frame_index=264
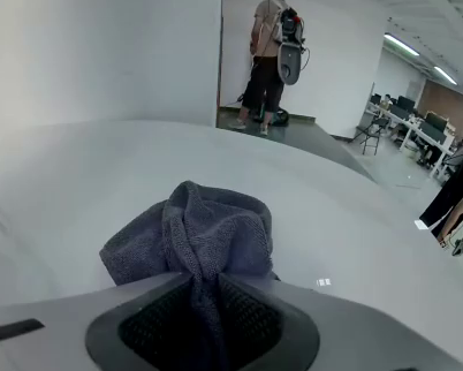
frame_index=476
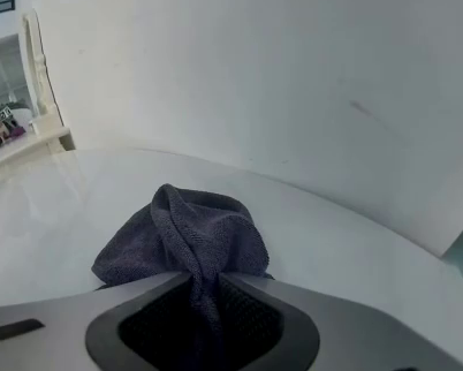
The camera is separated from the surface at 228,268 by 10.8 cm.
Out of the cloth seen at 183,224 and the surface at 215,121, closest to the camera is the cloth seen at 183,224.
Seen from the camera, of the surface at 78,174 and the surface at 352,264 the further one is the surface at 78,174.
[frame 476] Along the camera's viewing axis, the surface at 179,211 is 12.6 cm out.
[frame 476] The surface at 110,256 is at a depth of 11.1 cm.
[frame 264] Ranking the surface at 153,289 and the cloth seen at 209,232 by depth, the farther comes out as the cloth seen at 209,232.
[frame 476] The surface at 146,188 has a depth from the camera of 20.8 cm.
